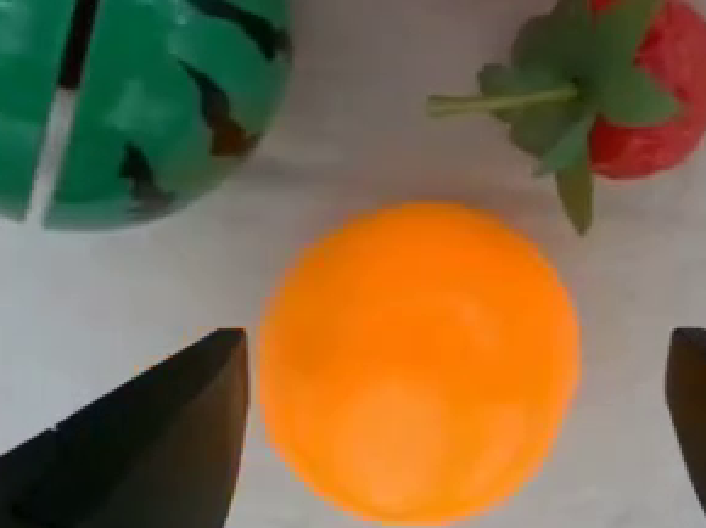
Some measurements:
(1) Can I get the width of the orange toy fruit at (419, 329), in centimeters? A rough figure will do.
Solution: approx. 5 centimeters
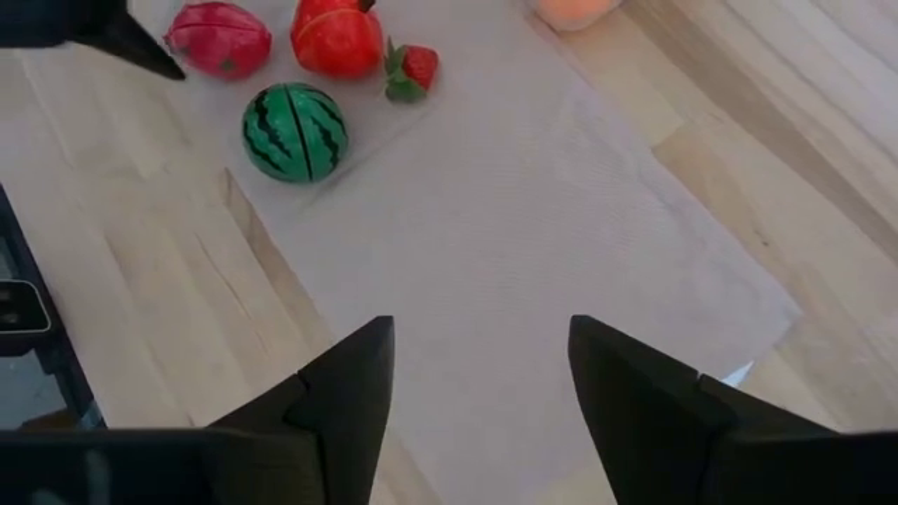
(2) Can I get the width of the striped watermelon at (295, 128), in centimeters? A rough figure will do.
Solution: approx. 6 centimeters
